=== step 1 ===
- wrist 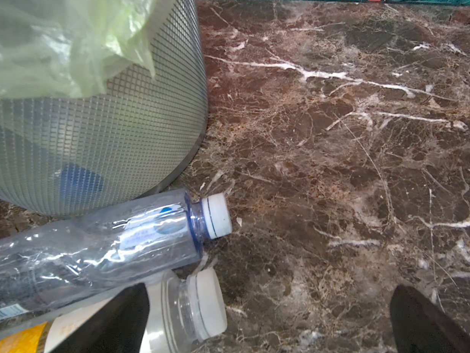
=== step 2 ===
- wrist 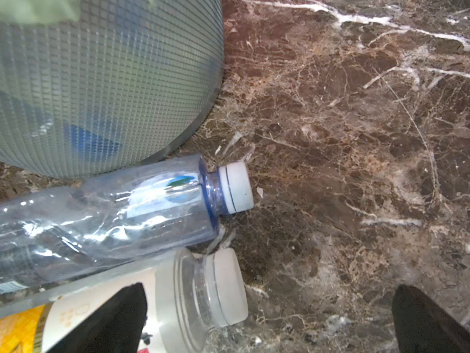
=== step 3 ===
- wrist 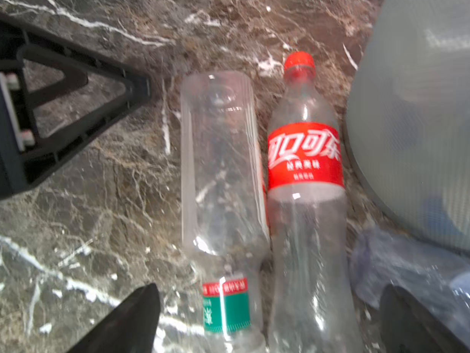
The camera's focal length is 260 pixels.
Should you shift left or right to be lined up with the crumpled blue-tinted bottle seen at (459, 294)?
Right
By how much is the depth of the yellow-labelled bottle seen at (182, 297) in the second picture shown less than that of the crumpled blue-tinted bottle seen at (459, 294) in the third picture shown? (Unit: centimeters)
3.2cm
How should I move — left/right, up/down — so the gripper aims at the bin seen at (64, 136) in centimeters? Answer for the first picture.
Left by 11.3cm and up by 3.1cm
